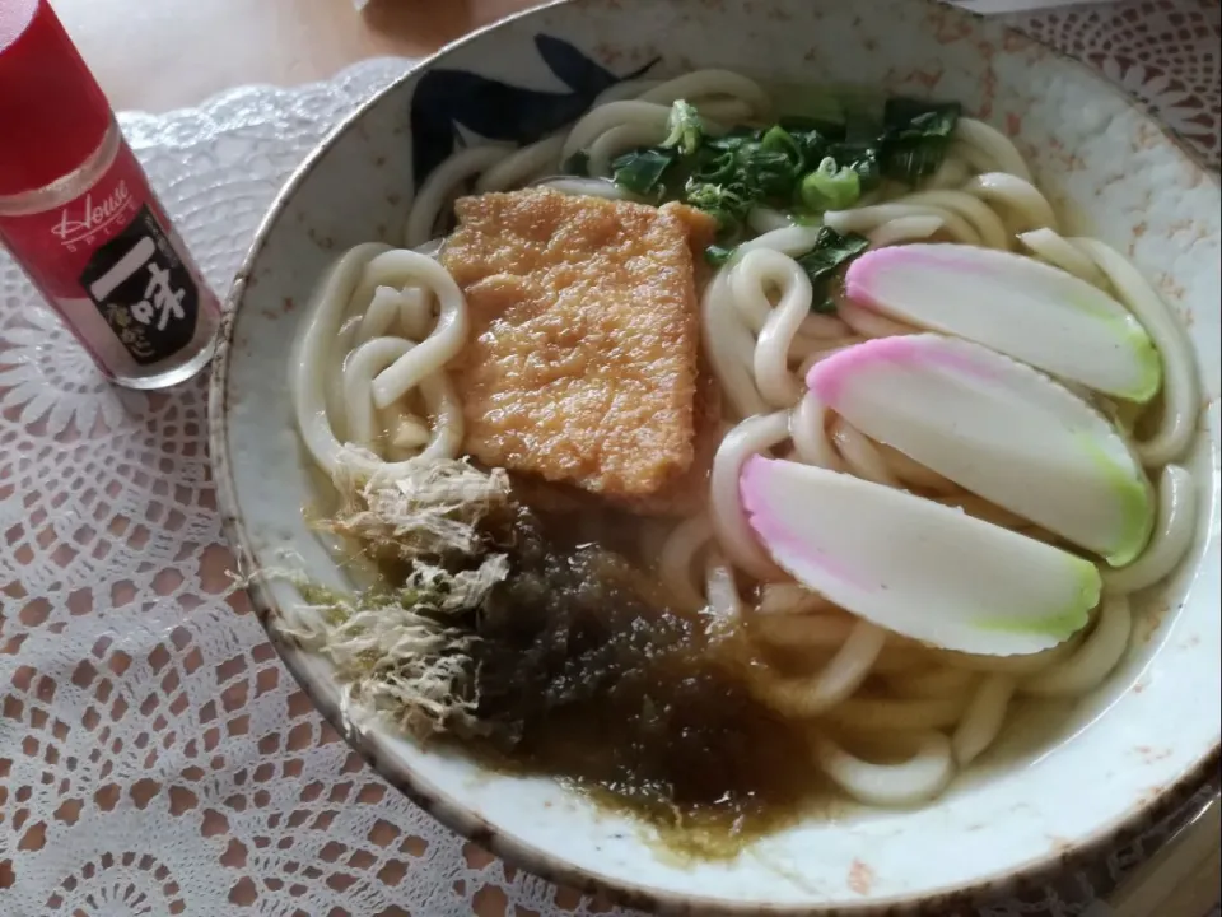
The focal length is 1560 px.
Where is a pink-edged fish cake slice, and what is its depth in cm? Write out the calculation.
Position in the image: (915, 561)
Edges: (740, 492), (1086, 622)
Size in the image = √((1086 − 740)² + (622 − 492)²) = 370 px
Real size ≈ 6.1 cm
Distance from the camera = focal length × real size ÷ size in the image = 1560 × 6.1 ÷ 370 = 25.7 cm
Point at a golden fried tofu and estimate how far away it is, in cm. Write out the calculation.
Position in the image: (577, 339)
Edges: (539, 189), (620, 497)
Size in the image = √((620 − 539)² + (497 − 189)²) = 318 px
Real size ≈ 5.8 cm
Distance from the camera = focal length × real size ÷ size in the image = 1560 × 5.8 ÷ 318 = 28.5 cm
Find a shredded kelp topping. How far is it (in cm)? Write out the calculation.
Position in the image: (549, 660)
Edges: (327, 526), (797, 801)
Size in the image = √((797 − 327)² + (801 − 526)²) = 545 px
Real size ≈ 9.0 cm
Distance from the camera = focal length × real size ÷ size in the image = 1560 × 9.0 ÷ 545 = 25.8 cm
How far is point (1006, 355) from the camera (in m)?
0.273
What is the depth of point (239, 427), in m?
0.272
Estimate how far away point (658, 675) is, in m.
0.258
